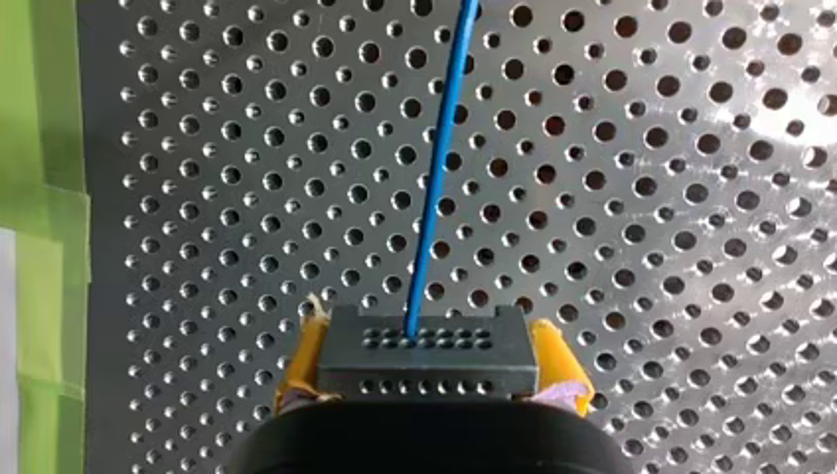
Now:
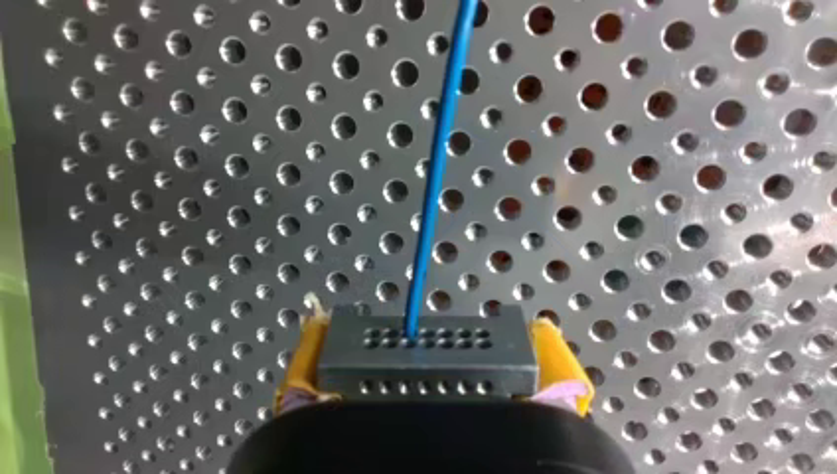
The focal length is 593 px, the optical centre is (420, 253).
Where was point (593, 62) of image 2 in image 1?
[529, 241]
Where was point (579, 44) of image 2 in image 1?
[519, 229]
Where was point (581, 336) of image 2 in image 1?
hidden
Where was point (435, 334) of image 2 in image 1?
on the gripper
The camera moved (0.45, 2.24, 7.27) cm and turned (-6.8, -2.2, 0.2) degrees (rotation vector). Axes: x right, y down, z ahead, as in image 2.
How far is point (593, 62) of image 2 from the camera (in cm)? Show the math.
In image 1: (529, 241)
Lens distortion: small
Without the rotation = (529, 241) rotated by (6.8, 2.2, -0.2) degrees = (554, 169)
Shift in y = 169 - 62 = 107 px
Pixels from centre = 169 - 253 = -84 px
Depth = (focal length × move down - pixels from centre × move ahead) / shift = (593 × 2.24 - (-84) × 7.27) / 107 = (1328.32 - (-610.68)) / 107 = 1939 / 107 = 18.1 cm
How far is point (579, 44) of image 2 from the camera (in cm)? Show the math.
In image 1: (519, 229)
Lens distortion: small
Without the rotation = (519, 229) rotated by (6.8, 2.2, -0.2) degrees = (544, 157)
Shift in y = 157 - 44 = 113 px
Pixels from centre = 157 - 253 = -96 px
Depth = (focal length × move down - pixels from centre × move ahead) / shift = (593 × 2.24 - (-96) × 7.27) / 113 = (1328.32 - (-697.92)) / 113 = 2026.24 / 113 = 17.9 cm
